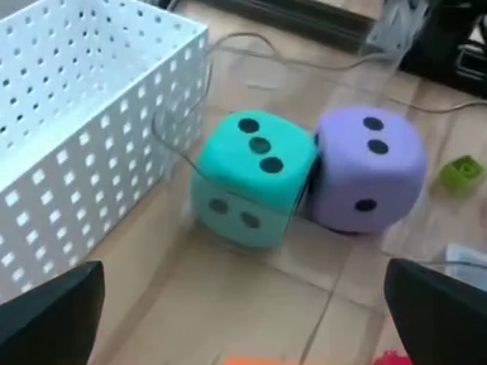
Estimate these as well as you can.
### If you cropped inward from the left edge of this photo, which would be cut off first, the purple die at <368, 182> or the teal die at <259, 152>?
the teal die

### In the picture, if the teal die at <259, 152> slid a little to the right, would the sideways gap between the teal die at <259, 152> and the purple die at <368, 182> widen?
no

